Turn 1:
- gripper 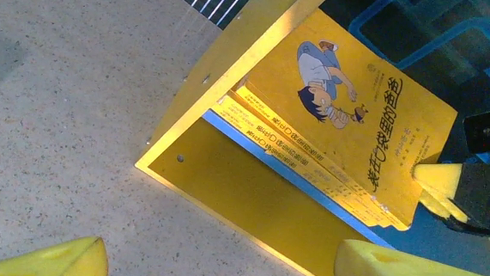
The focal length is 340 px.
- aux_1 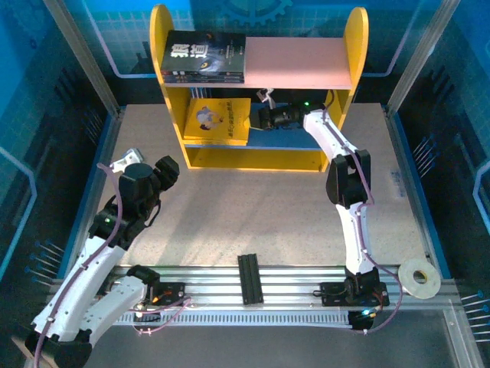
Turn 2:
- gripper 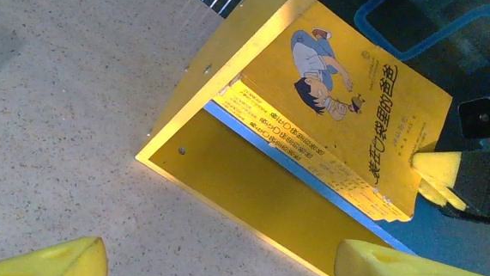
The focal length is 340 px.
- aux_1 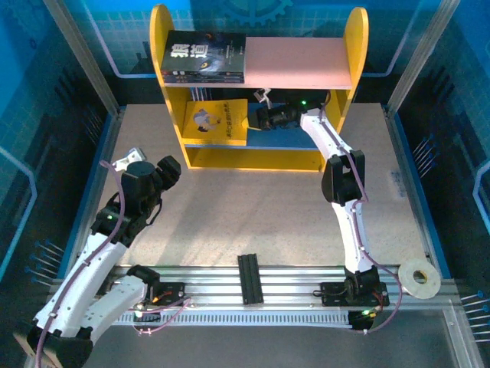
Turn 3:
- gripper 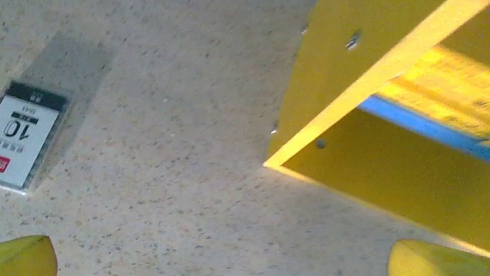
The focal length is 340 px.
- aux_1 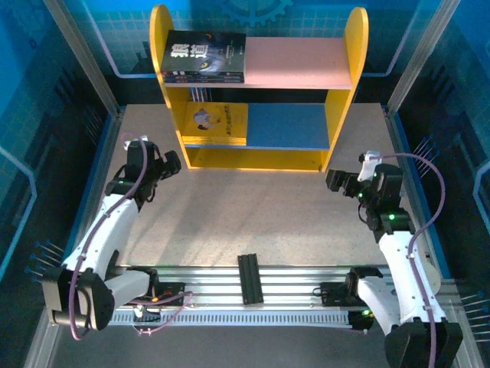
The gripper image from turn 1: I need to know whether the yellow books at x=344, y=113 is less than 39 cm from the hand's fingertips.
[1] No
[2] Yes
[2] Yes
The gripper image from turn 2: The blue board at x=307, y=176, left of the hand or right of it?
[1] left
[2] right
[2] right
